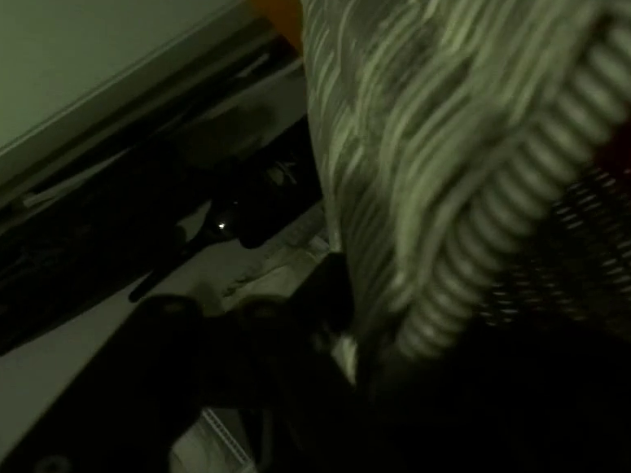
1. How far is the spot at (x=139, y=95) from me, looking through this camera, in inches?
54.4in.
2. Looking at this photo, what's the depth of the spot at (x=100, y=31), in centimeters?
117.2cm.
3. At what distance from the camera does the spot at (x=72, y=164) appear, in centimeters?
143.5cm.
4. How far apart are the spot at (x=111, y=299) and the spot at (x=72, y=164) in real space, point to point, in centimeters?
45.3cm.
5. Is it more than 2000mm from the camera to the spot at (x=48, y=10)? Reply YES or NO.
NO.
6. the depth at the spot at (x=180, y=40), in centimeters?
124.9cm.
